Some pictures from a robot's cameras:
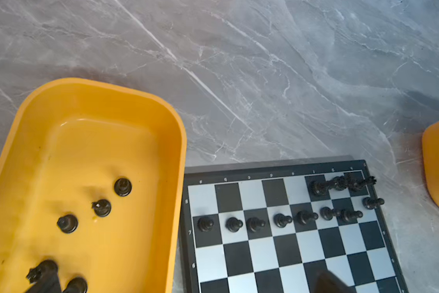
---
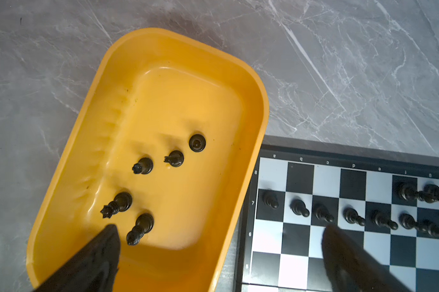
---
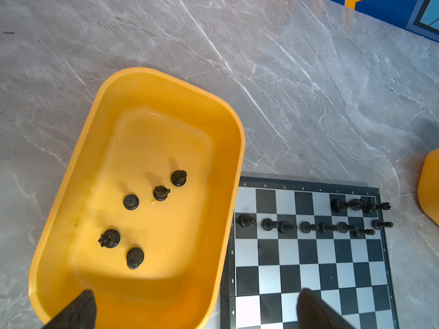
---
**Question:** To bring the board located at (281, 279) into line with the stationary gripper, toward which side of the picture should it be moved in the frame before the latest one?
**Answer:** left

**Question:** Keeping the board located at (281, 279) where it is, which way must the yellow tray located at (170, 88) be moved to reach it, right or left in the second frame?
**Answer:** right

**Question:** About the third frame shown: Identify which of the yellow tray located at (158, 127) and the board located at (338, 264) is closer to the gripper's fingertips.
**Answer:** the yellow tray

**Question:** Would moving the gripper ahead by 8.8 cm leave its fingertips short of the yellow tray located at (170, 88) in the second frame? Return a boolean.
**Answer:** true

